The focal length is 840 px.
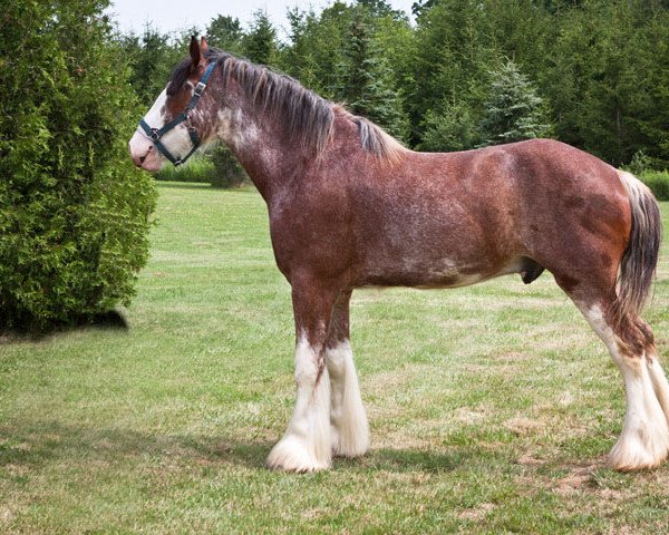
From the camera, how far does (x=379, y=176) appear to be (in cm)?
520

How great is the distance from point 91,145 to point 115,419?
380cm

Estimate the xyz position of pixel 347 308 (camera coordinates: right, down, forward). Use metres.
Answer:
(0.09, 0.27, 5.62)

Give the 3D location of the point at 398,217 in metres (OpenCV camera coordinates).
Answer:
(0.39, -0.30, 5.11)

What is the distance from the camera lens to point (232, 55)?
5.64m

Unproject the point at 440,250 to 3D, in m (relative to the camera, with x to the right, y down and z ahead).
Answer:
(0.65, -0.10, 5.09)

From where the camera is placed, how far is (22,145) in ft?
27.8

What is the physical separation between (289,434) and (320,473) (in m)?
0.33

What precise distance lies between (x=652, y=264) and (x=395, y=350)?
14.4 feet

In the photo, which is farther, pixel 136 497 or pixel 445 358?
pixel 445 358

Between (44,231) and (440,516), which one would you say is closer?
(440,516)

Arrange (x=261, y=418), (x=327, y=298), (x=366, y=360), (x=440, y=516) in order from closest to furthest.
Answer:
(x=440, y=516) → (x=327, y=298) → (x=261, y=418) → (x=366, y=360)

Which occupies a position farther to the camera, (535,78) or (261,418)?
(535,78)

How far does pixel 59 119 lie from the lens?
9062 millimetres

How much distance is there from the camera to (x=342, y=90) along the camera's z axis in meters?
39.3

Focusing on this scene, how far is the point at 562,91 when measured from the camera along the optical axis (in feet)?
140

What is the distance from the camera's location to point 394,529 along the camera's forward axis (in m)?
4.13

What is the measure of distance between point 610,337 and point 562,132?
39.3m

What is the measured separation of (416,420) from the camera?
21.0 feet

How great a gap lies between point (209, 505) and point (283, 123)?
2.44 meters

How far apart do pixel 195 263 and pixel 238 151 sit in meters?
11.7

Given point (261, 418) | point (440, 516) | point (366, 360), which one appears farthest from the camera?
point (366, 360)

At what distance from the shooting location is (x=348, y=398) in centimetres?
560
